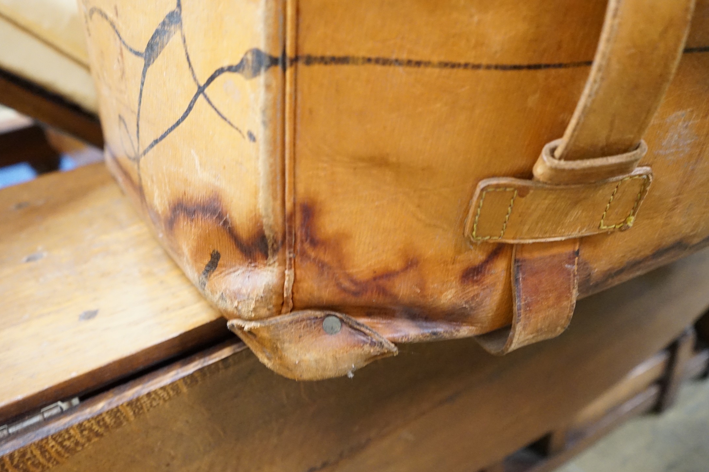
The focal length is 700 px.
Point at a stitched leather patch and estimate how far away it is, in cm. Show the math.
Location: (553, 208)
Opposite edges: (468, 217), (644, 197)
Size in the image = √((644 − 468)² + (217 − 197)²) = 177 px
Physical size ≈ 7.7 cm
Depth = focal length × physical size / size in the image = 700 × 7.7 / 177 = 30.5 cm
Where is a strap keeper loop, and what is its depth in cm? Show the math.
Location: (584, 166)
Opposite edges: (533, 170), (644, 155)
Size in the image = √((644 − 533)² + (170 − 155)²) = 112 px
Physical size ≈ 4.6 cm
Depth = focal length × physical size / size in the image = 700 × 4.6 / 112 = 28.7 cm
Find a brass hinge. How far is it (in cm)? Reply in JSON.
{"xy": [28, 421], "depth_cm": 33.0}
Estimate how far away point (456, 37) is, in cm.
26.1
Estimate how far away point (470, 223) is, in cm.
30.1
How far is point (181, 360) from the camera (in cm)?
36.1
